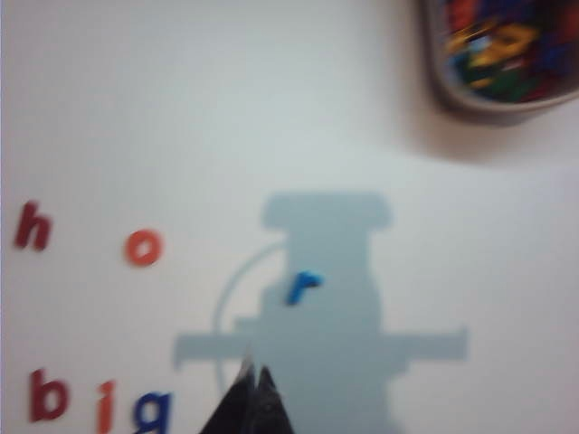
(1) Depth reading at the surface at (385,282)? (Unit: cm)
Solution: Depth: 29.1 cm.
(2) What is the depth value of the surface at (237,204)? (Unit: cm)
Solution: It's roughly 29.9 cm from the lens.
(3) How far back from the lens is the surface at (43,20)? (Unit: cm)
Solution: 32.0 cm from the camera.
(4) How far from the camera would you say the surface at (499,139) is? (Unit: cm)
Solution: Roughly 30.6 cm from the viewpoint.
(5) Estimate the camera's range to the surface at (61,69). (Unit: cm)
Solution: Around 31.4 cm.
